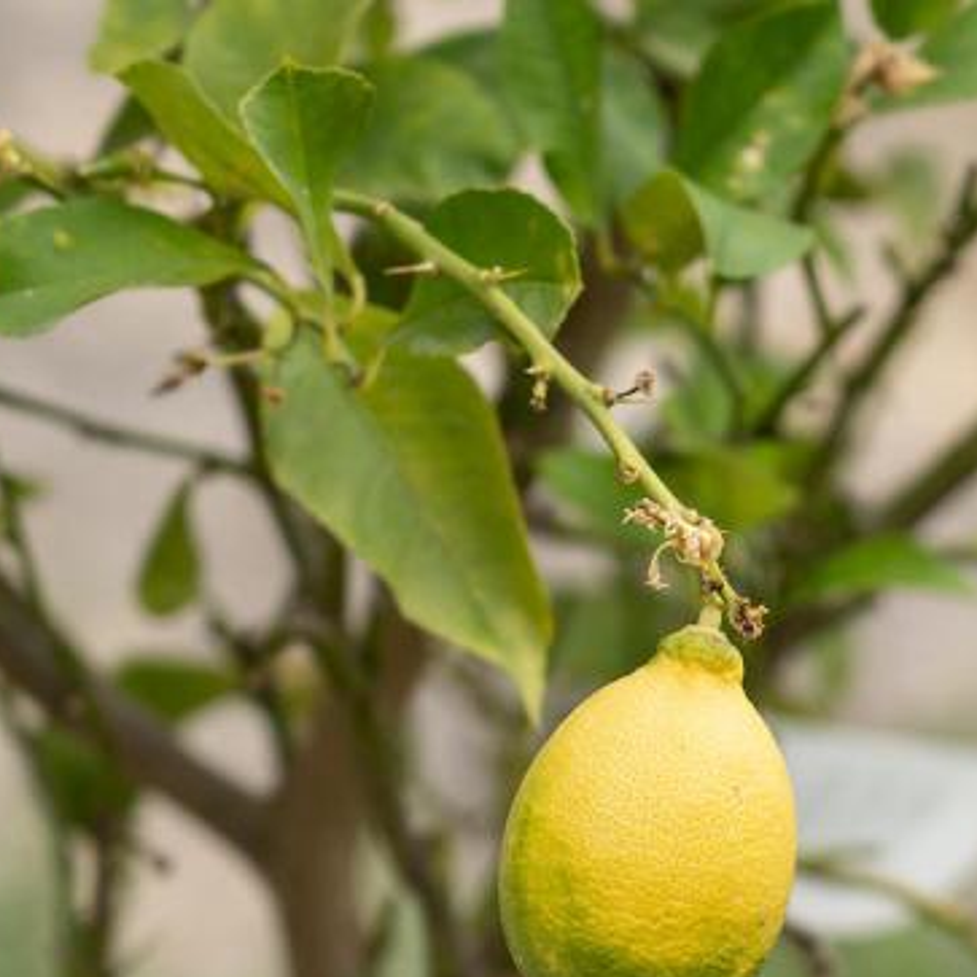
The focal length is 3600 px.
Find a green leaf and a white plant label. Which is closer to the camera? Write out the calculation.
Green leaf: at (418, 496), depth ≈ 66.1 cm
White plant label: at (894, 816), depth ≈ 101.4 cm
Comparison: 66.1 < 101.4
Closer: green leaf
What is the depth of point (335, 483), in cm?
65.9
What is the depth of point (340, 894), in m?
1.038
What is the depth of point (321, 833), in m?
1.019
